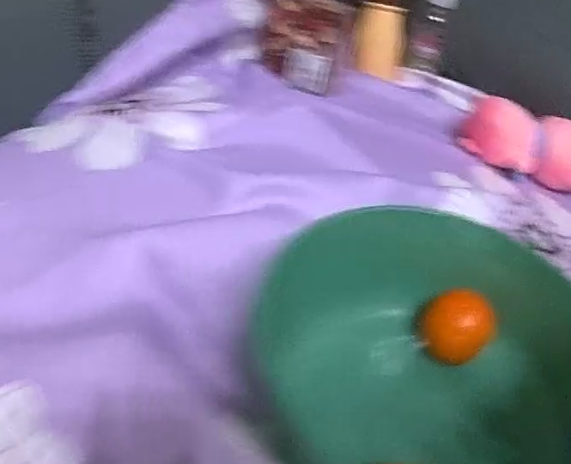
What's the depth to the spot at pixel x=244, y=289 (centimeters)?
34.5cm
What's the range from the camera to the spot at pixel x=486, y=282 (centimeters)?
32.1cm
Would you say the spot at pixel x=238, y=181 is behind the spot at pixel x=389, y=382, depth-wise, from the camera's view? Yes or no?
Yes
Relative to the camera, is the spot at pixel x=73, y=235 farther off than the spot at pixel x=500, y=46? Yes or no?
No
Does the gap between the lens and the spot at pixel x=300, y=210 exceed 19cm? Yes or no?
Yes
